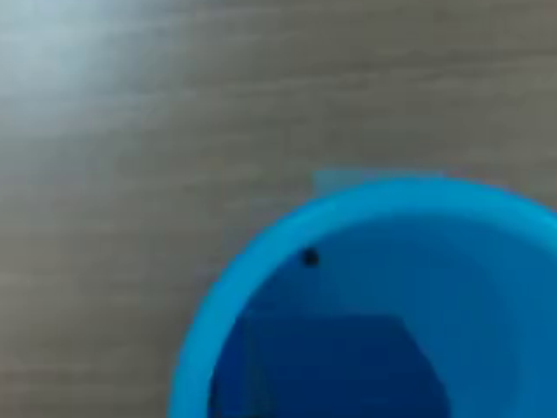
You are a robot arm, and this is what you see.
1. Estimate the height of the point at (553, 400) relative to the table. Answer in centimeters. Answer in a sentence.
Its height is 2.2cm.
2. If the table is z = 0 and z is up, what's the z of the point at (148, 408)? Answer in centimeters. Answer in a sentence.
Its height is 0.0cm.
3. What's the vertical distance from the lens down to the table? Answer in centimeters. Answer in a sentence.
The camera is at 28.7cm.
